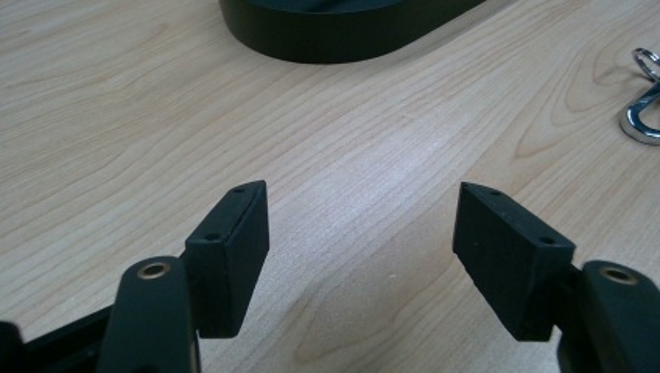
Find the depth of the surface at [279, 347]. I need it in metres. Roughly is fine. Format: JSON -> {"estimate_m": 0.11}
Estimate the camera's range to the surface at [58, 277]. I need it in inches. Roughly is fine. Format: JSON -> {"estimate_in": 5}
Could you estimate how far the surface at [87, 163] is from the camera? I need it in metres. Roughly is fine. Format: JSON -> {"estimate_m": 0.16}
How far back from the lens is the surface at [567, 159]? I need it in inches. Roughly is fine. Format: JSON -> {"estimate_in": 6}
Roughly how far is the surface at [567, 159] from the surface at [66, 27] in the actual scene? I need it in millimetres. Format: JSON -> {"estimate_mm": 313}
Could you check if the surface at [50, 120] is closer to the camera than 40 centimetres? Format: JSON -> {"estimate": true}
